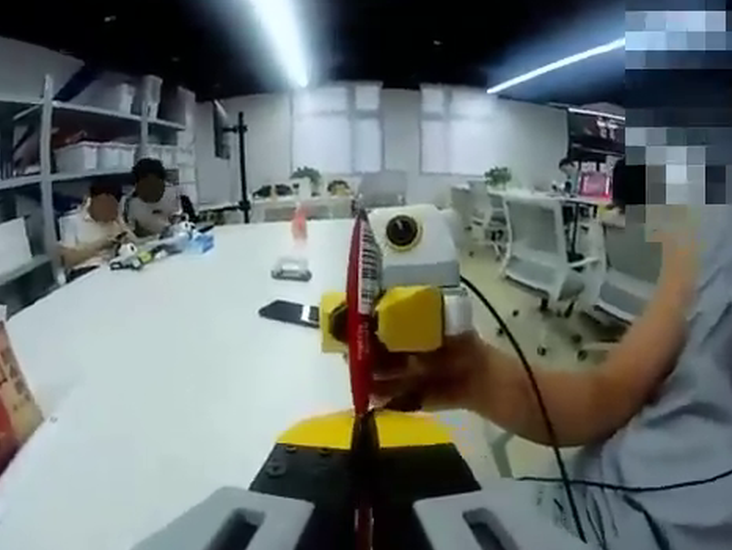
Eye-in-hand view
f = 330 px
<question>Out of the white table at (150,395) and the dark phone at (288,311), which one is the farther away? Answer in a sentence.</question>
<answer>From the camera's viewpoint, the farther of the white table at (150,395) and the dark phone at (288,311) is the dark phone.</answer>
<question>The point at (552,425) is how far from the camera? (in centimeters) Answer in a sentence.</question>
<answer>The point at (552,425) lies at roughly 28.1 cm from the camera.</answer>
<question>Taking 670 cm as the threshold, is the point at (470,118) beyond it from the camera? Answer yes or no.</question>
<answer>no</answer>
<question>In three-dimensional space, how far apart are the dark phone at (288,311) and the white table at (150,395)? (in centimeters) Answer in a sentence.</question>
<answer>Going straight from the dark phone at (288,311) to the white table at (150,395) covers 35.2 cm.</answer>
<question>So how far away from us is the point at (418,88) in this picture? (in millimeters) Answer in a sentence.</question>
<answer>The point at (418,88) sits 4716 mm from the camera.</answer>
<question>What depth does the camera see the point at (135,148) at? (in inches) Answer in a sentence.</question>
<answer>From where the picture was taken, the point at (135,148) is about 104.6 in away.</answer>
